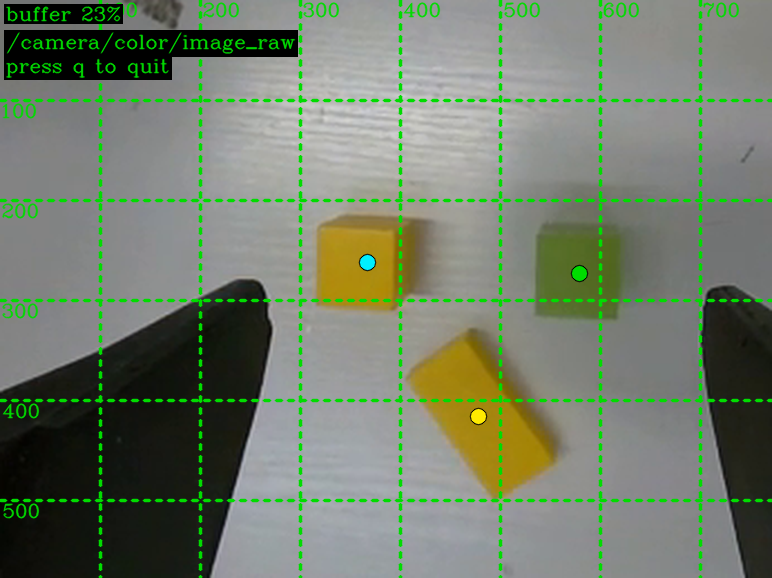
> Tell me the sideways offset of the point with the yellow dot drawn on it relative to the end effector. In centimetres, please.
0.6 centimeters to the left.
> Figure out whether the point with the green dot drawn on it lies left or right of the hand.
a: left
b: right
b
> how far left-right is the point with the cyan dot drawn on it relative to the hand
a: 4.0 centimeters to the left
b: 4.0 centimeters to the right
a
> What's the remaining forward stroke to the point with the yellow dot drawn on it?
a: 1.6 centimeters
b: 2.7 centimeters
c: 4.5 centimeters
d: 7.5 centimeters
c
